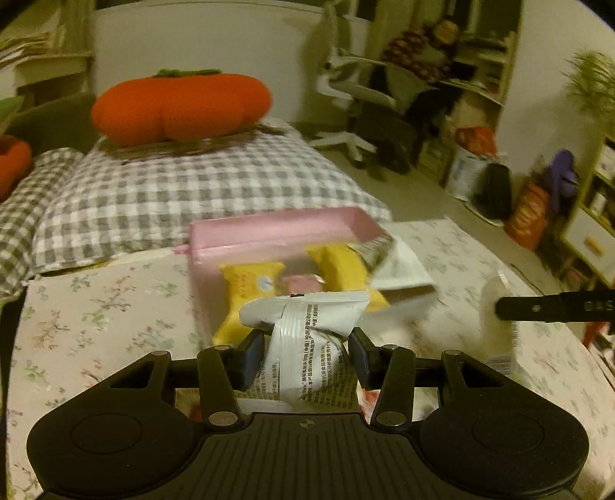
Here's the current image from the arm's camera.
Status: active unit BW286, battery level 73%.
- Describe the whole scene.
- A black gripper is at a white printed packet in front of an open pink box with yellow packets inside, all on a floral cloth. Behind the box is a grey-and-white checked cover with a plump orange cushion on top. Farther back in the room are an office chair, bags on the floor and shelves, and part of another black device shows at the right edge.
- quick q: the pink box located at 277,231 farther from cam than the white packet located at 308,346? True or false?
- True.
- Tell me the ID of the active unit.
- The active unit is BW286.
- Which one's further back, the point at 180,382 or the point at 291,419?
- The point at 180,382.
- Next, the distance between the pink box located at 277,231 and the white packet located at 308,346.
- Roughly 11.5 in.
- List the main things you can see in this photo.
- I can see a black gripper, a white packet with printed text, a pink box holding yellow packets, a floral cloth, a checked cover, an orange plush cushion, an office chair and some shelves.
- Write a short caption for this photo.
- Gripper at a white packet by a pink box
